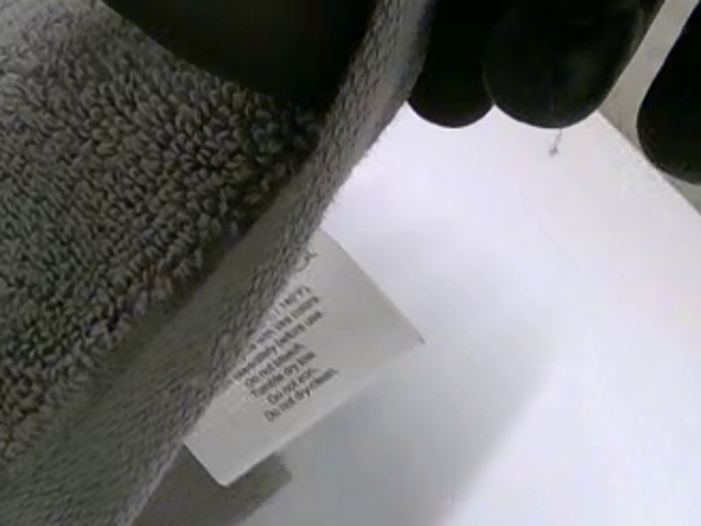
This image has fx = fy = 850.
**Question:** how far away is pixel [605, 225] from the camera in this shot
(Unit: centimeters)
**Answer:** 42.5 centimetres

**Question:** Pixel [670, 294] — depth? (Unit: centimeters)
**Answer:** 41.4 centimetres

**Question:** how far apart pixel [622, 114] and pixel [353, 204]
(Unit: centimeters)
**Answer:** 30.2 centimetres

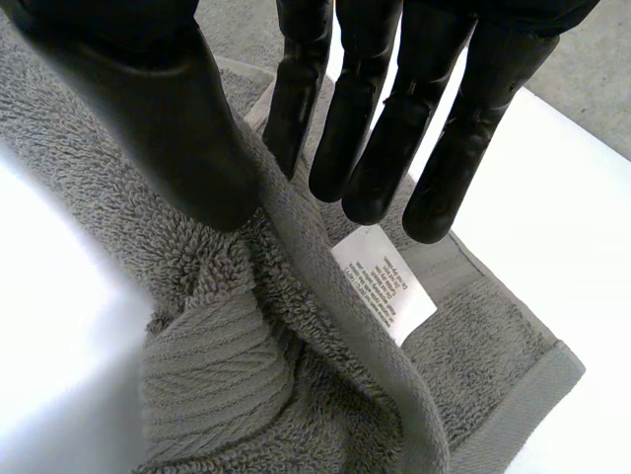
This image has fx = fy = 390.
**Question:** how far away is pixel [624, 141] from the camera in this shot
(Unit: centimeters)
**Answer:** 53.8 centimetres

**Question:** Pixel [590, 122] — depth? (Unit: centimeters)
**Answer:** 55.1 centimetres

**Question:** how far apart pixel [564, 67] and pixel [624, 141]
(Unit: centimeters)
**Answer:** 13.3 centimetres

